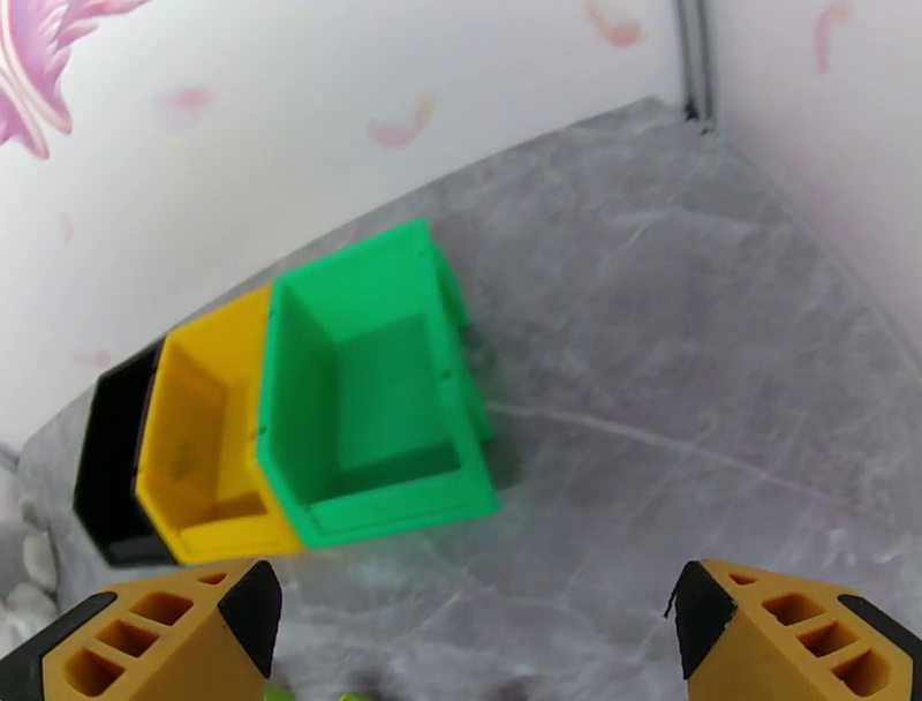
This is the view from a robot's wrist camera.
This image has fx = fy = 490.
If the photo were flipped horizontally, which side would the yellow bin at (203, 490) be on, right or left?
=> Right
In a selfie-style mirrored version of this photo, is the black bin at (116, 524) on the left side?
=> No
